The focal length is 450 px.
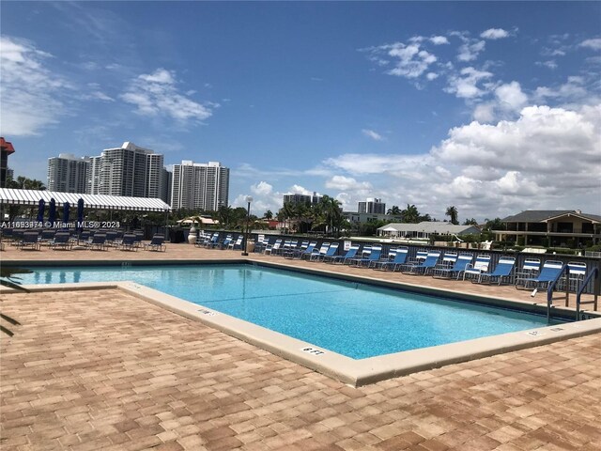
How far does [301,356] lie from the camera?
14.2 ft

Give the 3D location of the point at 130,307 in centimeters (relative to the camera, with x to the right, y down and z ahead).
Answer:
(-261, 127, 692)

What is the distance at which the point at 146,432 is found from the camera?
283 cm

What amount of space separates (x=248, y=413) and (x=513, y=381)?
2.50 m

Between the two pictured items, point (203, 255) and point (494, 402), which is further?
point (203, 255)

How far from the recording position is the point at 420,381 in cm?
398

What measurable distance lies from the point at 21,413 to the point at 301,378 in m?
2.11

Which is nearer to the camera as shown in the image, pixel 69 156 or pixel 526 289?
pixel 526 289

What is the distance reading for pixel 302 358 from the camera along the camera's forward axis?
4301mm

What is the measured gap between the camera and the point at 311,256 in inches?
696

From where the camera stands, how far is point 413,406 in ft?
11.2

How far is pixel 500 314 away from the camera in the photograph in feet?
29.7

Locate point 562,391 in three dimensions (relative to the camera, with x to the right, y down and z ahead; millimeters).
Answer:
(2267, 1432, 3879)

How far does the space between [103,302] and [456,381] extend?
5.63 m

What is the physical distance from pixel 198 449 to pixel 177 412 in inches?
21.9

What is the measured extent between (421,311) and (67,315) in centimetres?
658

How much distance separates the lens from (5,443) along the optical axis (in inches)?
104

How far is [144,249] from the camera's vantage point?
63.2 feet

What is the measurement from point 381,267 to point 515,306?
679 cm

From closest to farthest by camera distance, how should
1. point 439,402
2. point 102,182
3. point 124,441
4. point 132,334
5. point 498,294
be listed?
point 124,441, point 439,402, point 132,334, point 498,294, point 102,182

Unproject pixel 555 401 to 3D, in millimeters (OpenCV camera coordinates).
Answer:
(2066, 1427, 3639)

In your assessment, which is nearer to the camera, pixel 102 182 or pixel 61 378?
pixel 61 378

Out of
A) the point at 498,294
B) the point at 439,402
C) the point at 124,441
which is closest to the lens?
the point at 124,441
